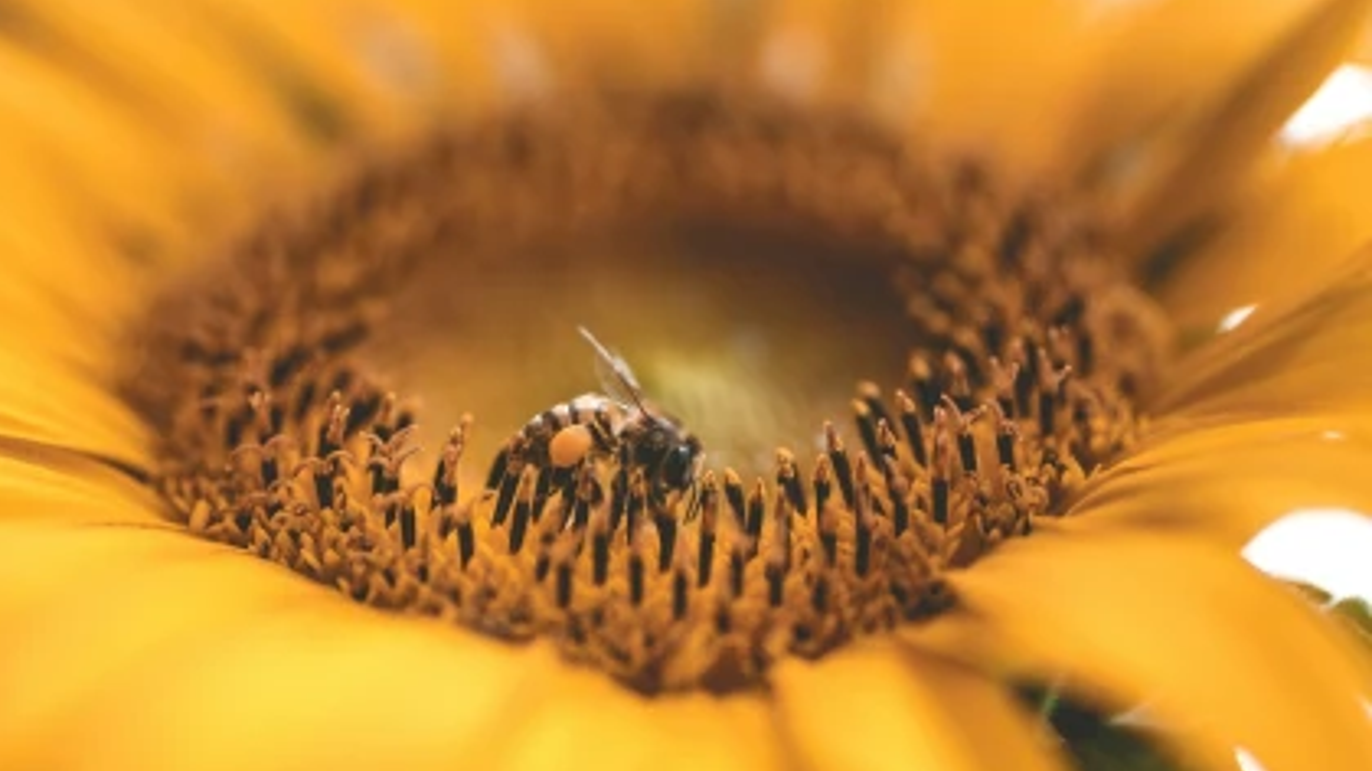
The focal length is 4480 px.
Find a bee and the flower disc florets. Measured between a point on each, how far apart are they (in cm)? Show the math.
Bee: pixel (612, 432), depth: about 35.7 cm
Flower disc florets: pixel (602, 524), depth: about 34.1 cm
Offset across the image: about 0.7 cm
Depth offset = 35.7 - 34.1 = 1.6 cm
Straight-line distance = sqrt(offset across the image^2 + depth offset^2) = sqrt(0.7^2 + 1.6^2) = 1.7 cm
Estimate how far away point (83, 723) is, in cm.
27.9
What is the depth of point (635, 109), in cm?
43.7
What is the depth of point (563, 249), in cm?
43.0
